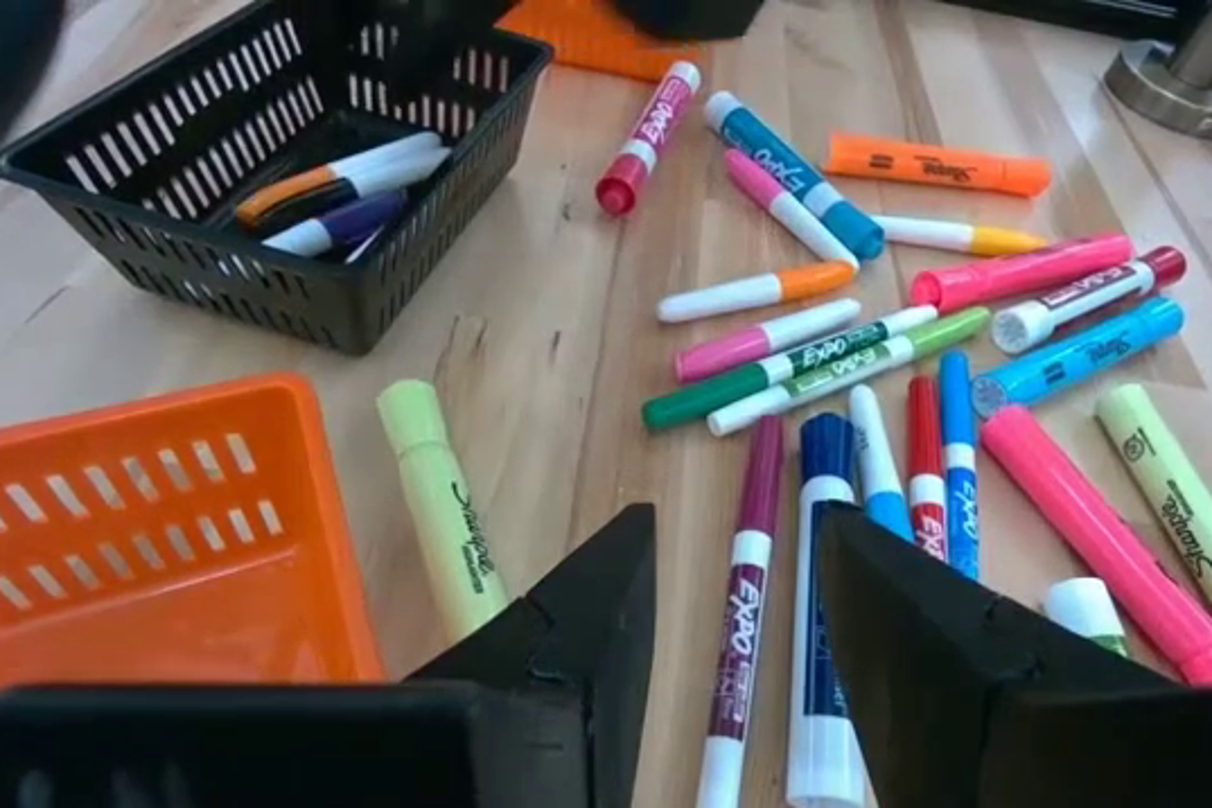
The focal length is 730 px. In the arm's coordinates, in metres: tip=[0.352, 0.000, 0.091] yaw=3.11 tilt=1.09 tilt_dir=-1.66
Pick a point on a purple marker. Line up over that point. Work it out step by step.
Purple marker: pixel (723, 766)
Going straight down, the gripper lands at: (674, 756)
Offset right in the image ≈ 0.011 m
Offset up in the image ≈ -0.004 m
Image right, in the arm's axes = (cos(yaw), sin(yaw)) = (cos(3.11), sin(3.11)) = (-1.000, 0.032)
Image up, in the arm's axes = (-sin(yaw), cos(yaw)) = (-0.032, -1.000)
Move = offset right * image right + offset up * image up = 0.011 * (-1.000, 0.032) + (-0.004) * (-0.032, -1.000) = (-0.011, 0.004) m
Target = tip + move = (0.352, 0.000) + (-0.011, 0.004) = (0.341, 0.004) m
Distance to move = sqrt((-0.011)^2 + 0.004^2) = 0.012 m
Already lined up (within 0.02 m)? 0.012 < 0.02, so yes
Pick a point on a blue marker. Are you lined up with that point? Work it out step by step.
Blue marker: pixel (732, 120)
Going straight down, the gripper lands at: (674, 756)
Offset right in the image ≈ 0.024 m
Offset up in the image ≈ 0.284 m
Image right, in the arm's axes = (cos(yaw), sin(yaw)) = (cos(3.11), sin(3.11)) = (-1.000, 0.032)
Image up, in the arm's axes = (-sin(yaw), cos(yaw)) = (-0.032, -1.000)
Move = offset right * image right + offset up * image up = 0.024 * (-1.000, 0.032) + 0.284 * (-0.032, -1.000) = (-0.033, -0.283) m
Target = tip + move = (0.352, 0.000) + (-0.033, -0.283) = (0.319, -0.283) m
Distance to move = sqrt((-0.033)^2 + (-0.283)^2) = 0.285 m
Lined up (within 0.02 m)? 0.285 >= 0.02, so no
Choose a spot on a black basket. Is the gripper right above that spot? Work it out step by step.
Black basket: pixel (260, 100)
Going straight down, the gripper lands at: (674, 756)
Offset right in the image ≈ -0.170 m
Offset up in the image ≈ 0.224 m
Image right, in the arm's axes = (cos(yaw), sin(yaw)) = (cos(3.11), sin(3.11)) = (-1.000, 0.032)
Image up, in the arm's axes = (-sin(yaw), cos(yaw)) = (-0.032, -1.000)
Move = offset right * image right + offset up * image up = -0.170 * (-1.000, 0.032) + 0.224 * (-0.032, -1.000) = (0.163, -0.229) m
Target = tip + move = (0.352, 0.000) + (0.163, -0.229) = (0.515, -0.229) m
Distance to move = sqrt(0.163^2 + (-0.229)^2) = 0.281 m
Lined up (within 0.02 m)? 0.281 >= 0.02, so no
